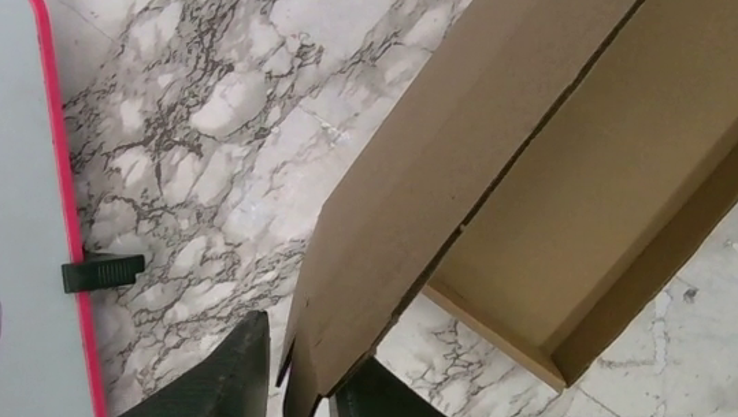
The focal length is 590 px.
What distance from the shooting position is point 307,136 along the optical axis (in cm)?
27.7

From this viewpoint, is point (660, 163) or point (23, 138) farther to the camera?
point (660, 163)

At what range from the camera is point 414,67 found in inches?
10.74

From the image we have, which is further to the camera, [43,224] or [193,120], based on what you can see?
[193,120]

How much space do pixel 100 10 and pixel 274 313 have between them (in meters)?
0.164

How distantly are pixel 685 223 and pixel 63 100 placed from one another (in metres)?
0.289

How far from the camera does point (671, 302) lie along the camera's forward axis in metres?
0.284

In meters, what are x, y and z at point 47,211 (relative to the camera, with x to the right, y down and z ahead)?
(-0.139, 0.001, 0.247)

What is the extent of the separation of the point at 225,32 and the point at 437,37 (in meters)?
0.096

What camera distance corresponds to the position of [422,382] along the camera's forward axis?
11.39 inches

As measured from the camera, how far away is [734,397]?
288 mm

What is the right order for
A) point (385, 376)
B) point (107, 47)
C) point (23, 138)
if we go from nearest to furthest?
1. point (385, 376)
2. point (23, 138)
3. point (107, 47)

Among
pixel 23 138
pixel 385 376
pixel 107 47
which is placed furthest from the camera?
pixel 107 47

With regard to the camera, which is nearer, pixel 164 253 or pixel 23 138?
pixel 23 138

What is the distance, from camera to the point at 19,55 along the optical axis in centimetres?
23.8

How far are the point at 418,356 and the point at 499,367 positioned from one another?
0.129 ft

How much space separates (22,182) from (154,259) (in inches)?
2.76

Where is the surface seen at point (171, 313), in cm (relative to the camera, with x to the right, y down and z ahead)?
(-9.9, 5.3, 28.7)

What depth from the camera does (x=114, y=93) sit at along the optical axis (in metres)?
0.276

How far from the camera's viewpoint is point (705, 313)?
284 millimetres

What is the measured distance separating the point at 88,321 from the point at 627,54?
0.269 meters

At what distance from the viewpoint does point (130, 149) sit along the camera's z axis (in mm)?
279

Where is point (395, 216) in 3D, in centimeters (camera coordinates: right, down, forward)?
(0.4, 0.2, 10.2)
